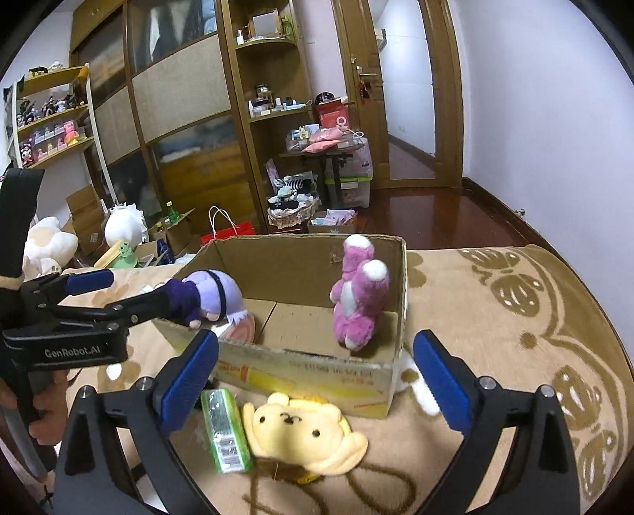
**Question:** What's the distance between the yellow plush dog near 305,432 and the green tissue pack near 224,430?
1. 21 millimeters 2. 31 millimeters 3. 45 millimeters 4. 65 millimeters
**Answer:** 4. 65 millimeters

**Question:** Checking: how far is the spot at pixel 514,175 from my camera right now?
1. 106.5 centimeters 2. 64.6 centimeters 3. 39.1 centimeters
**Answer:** 1. 106.5 centimeters

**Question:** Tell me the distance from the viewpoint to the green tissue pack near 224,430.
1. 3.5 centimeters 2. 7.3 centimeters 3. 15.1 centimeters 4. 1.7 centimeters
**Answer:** 3. 15.1 centimeters

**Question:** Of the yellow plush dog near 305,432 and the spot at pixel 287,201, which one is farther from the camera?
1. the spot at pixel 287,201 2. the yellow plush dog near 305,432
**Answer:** 1. the spot at pixel 287,201

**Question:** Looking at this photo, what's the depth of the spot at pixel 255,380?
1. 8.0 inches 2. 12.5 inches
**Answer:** 1. 8.0 inches

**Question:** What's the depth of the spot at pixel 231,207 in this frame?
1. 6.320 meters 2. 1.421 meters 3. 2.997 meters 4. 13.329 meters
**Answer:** 2. 1.421 meters

